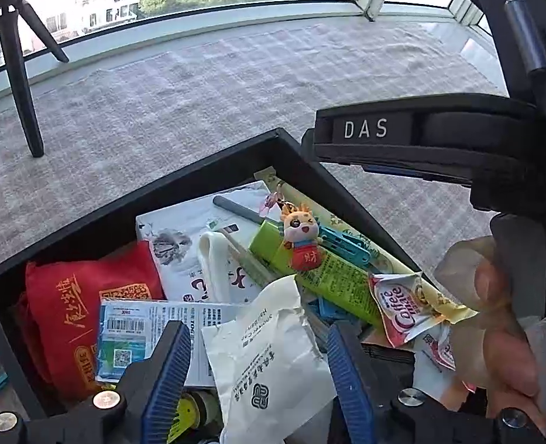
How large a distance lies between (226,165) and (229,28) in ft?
1.170

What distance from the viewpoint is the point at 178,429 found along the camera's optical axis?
20.1cm

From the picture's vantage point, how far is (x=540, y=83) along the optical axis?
6.8 centimetres

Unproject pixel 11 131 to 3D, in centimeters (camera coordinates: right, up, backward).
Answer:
(-29.6, 10.7, -32.3)

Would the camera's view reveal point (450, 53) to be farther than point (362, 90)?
Yes

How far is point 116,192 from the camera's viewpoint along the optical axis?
1.047 ft

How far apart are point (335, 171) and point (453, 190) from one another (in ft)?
0.626

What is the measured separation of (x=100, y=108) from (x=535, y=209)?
423 mm

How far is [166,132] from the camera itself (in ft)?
1.239

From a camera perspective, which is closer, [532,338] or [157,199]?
[532,338]

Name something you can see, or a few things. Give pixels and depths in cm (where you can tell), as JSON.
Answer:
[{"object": "crumpled white paper packet", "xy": [265, 353]}, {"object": "red bag", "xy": [78, 306], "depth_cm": 21.0}, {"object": "black open-topped box", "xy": [101, 229], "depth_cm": 25.7}]

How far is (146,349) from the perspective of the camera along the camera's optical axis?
0.201 m

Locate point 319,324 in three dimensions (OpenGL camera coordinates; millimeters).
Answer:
(35, -74, -255)

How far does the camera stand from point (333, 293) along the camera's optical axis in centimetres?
25.7

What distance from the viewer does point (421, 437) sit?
6.1cm

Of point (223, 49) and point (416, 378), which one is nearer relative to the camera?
point (416, 378)

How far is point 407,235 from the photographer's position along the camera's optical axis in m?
0.388

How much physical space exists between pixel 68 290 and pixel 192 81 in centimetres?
32.6
